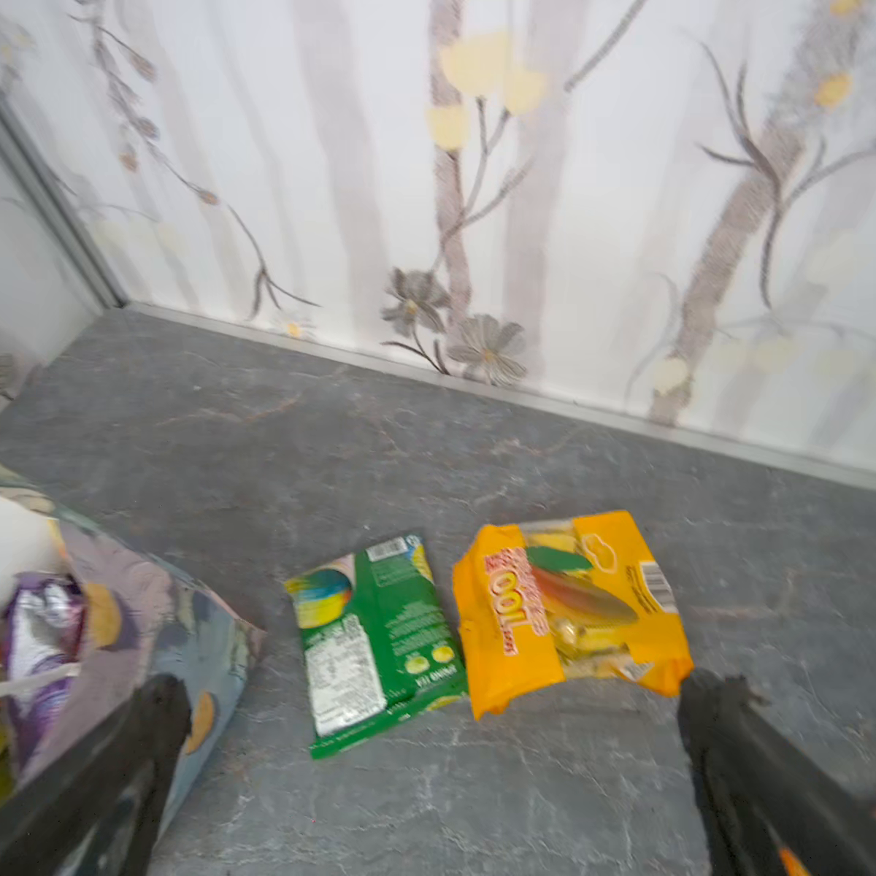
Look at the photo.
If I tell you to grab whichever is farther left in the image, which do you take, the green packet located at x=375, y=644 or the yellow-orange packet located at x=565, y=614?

the green packet

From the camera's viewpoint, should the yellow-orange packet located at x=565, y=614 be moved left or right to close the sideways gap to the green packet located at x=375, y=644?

left

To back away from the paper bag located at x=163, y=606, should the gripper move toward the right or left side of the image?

right

